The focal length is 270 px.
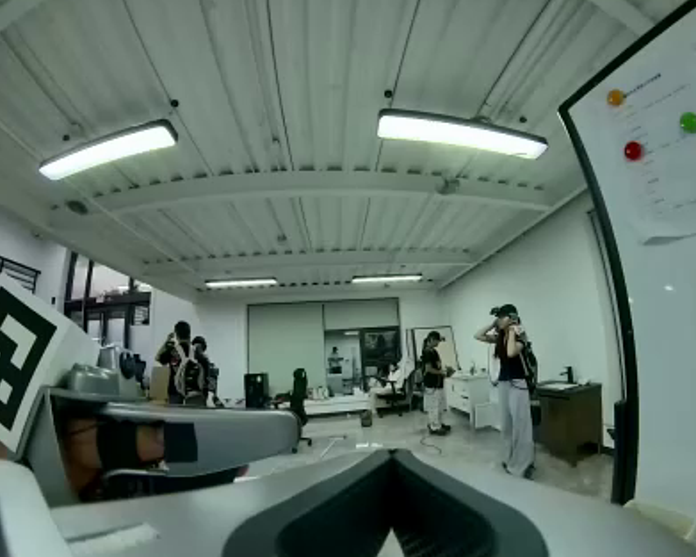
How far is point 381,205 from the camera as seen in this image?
10.257 feet

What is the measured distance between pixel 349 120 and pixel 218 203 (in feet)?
5.777

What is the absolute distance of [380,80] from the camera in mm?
1630

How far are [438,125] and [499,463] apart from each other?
10.429 ft

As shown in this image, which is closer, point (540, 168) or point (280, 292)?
point (540, 168)

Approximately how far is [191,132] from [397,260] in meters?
3.288

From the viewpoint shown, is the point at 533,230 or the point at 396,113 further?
the point at 533,230

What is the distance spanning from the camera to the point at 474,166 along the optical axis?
2.376 metres

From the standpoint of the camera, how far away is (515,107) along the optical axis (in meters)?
1.665

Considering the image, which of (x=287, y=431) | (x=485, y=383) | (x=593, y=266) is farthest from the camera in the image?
(x=485, y=383)

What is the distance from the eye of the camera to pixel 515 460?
6.042 ft

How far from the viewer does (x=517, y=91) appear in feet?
5.030

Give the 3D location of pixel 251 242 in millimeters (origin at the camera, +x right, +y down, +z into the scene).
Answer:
(-1389, -527, 3935)

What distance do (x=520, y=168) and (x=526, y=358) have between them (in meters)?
1.904

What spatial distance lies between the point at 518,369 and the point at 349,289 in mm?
3573

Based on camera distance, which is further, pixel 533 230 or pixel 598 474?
pixel 533 230

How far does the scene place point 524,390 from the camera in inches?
76.64

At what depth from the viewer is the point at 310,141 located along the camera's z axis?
2179 millimetres

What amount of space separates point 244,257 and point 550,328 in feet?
15.028

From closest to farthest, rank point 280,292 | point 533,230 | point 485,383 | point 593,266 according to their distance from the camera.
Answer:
1. point 593,266
2. point 533,230
3. point 485,383
4. point 280,292

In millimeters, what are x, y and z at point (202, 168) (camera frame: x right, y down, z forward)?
(-1356, -1031, 2386)

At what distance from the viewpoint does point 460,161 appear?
2.327 metres

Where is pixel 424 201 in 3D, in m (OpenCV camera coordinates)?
(0.860, -0.907, 3.021)
